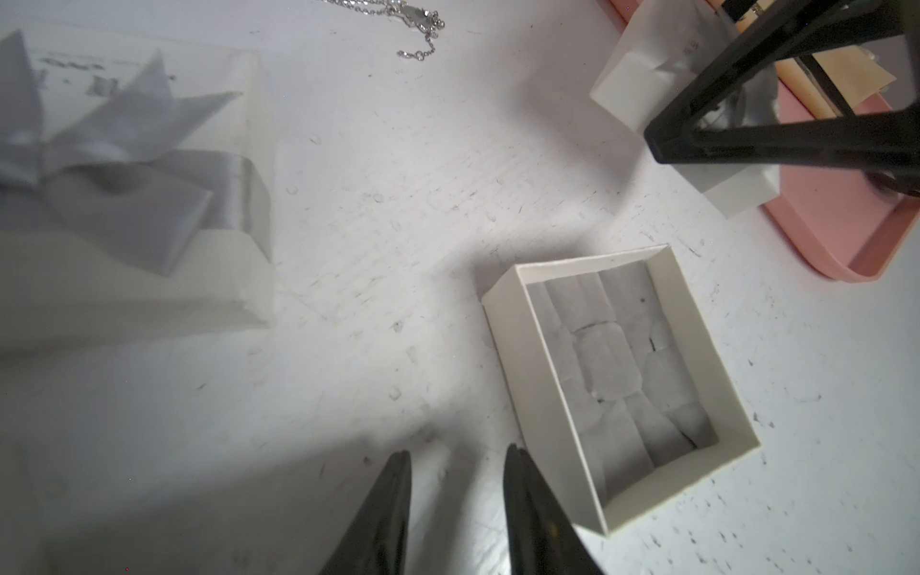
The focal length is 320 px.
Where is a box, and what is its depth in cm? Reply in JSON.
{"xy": [544, 420], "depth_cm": 10.1}
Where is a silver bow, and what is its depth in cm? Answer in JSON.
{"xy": [107, 182], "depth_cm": 6.8}
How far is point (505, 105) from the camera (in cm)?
17.1
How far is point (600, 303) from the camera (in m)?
0.122
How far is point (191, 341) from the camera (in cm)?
9.7
